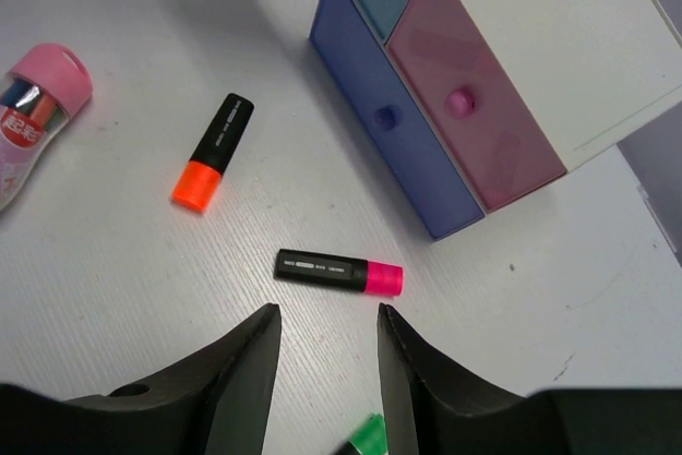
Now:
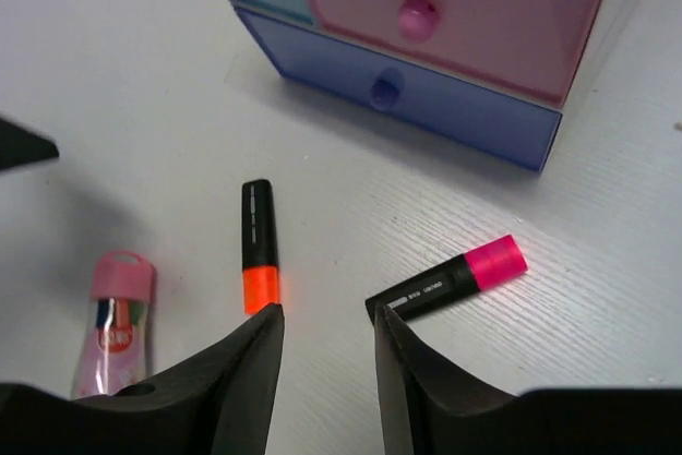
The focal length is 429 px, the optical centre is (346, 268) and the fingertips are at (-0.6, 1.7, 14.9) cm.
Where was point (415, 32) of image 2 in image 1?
[454, 109]
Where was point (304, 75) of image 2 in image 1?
[328, 56]
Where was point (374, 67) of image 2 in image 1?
[394, 99]
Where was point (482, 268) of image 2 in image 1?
[375, 279]
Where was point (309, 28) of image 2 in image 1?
[376, 39]
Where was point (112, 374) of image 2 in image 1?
out of view
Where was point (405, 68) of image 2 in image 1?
[415, 117]
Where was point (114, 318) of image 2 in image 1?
[30, 108]
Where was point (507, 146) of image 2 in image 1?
[431, 212]
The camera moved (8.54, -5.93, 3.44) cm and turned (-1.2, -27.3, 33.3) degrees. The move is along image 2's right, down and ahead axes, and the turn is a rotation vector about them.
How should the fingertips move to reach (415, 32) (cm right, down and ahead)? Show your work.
Match in image 1: (454, 109)
Lens distortion: small
Corrected for the turn = (454, 109) rotated by (1.2, 27.3, -33.3) degrees = (562, -41)
Parallax in x = 562 - 415 = 147 px
Pixels from centre = 562 - 346 = 216 px
Depth = (focal length · move right - pixels from centre · move ahead) / parallax = (429 · 8.54 - 216 · 3.44) / 147 = (3663.66 - 743.04) / 147 = 2920.62 / 147 = 19.9 cm
Right of the camera ≈ 3.2 cm
Down from the camera ≈ -11.1 cm
From the fingertips = (right, down, depth) - fingertips = (3.2, -11.1, 19.9) - (-0.6, 1.7, 14.9) = (3.8, -12.8, 5.0) cm
Between the fingers? no
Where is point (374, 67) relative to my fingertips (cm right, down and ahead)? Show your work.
Match in image 1: (394, 99)
Lens distortion: small
Corrected for the turn = (394, 99) rotated by (1.2, 27.3, -33.3) degrees = (491, 7)
Parallax in x = 491 - 374 = 117 px
Pixels from centre = 491 - 346 = 145 px
Depth = (focal length · move right - pixels from centre · move ahead) / parallax = (429 · 8.54 - 145 · 3.44) / 117 = (3663.66 - 498.8) / 117 = 3164.86 / 117 = 27.1 cm
Right of the camera ≈ 1.8 cm
Down from the camera ≈ -12.8 cm
From the fingertips = (right, down, depth) - fingertips = (1.8, -12.8, 27.1) - (-0.6, 1.7, 14.9) = (2.4, -14.5, 12.2) cm
Between the fingers? no
